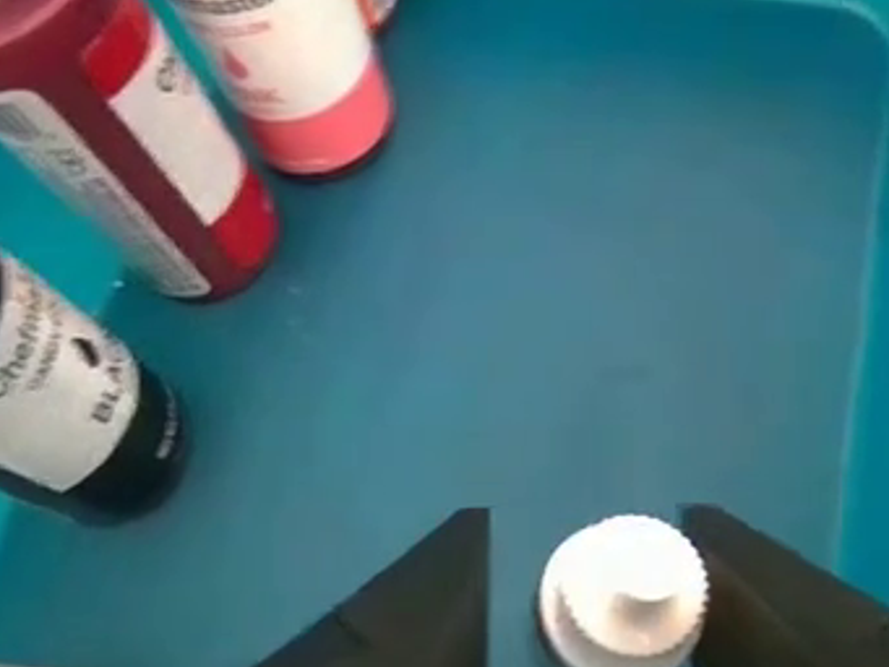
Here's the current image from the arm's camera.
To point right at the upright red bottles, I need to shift 7.1 cm to the left and 5.8 cm up.
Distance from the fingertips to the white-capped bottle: 3.1 cm.
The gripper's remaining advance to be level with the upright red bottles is 6.3 cm.
